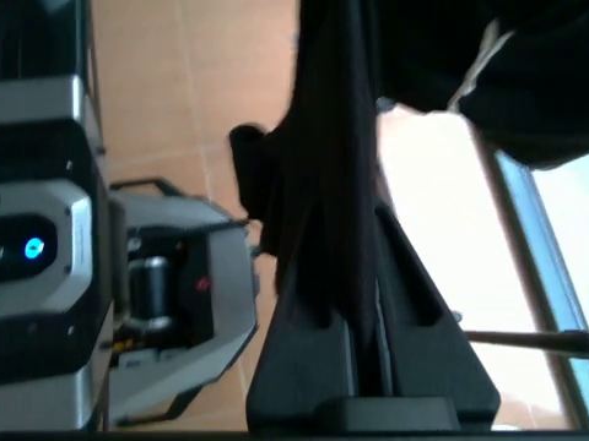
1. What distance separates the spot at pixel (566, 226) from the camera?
1219mm
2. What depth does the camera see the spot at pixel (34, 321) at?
406mm
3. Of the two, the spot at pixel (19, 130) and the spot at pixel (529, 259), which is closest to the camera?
the spot at pixel (19, 130)
